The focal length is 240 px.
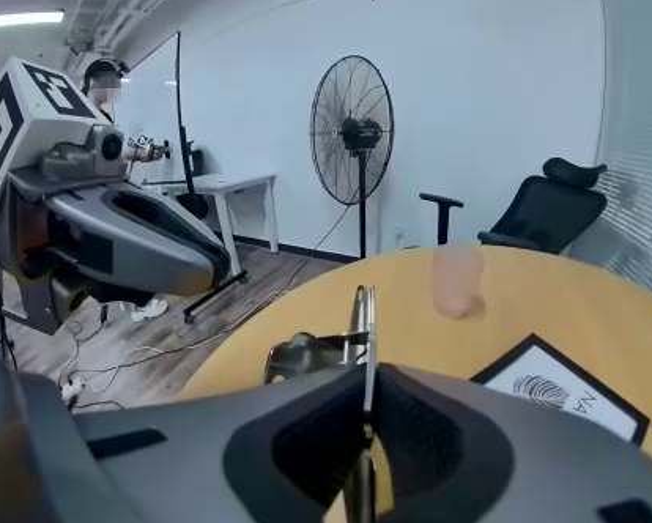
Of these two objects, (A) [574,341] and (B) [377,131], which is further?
(B) [377,131]

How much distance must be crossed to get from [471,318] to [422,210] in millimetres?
1289

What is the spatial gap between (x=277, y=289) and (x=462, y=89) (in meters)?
1.77

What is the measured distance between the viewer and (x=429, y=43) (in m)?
0.99

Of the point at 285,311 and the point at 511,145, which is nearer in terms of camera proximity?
the point at 285,311

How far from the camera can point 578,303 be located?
0.965 feet

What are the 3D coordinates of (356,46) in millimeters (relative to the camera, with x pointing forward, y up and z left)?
(1212, 1409, -139)

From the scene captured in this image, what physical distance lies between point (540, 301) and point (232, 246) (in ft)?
6.16

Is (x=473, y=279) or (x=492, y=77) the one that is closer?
(x=473, y=279)

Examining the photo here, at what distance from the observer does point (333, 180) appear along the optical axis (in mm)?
1370

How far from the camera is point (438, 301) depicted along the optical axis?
0.35 metres

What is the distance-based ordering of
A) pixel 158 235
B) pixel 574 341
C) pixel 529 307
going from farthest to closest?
pixel 529 307 → pixel 574 341 → pixel 158 235

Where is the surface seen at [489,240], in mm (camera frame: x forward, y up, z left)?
(583, 58, -469)

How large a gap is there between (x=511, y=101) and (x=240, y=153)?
2.16 meters

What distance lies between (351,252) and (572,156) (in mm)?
1648

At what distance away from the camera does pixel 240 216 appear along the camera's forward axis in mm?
2379

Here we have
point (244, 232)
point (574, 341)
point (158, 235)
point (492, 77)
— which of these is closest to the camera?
point (158, 235)

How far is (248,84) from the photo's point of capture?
1.74 metres

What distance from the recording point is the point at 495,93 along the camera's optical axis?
908mm

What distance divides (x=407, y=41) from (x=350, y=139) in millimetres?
768

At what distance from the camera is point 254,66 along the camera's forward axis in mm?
1646

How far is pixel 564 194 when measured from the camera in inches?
27.29

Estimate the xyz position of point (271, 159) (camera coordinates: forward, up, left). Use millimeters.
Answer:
(1939, 854, 483)
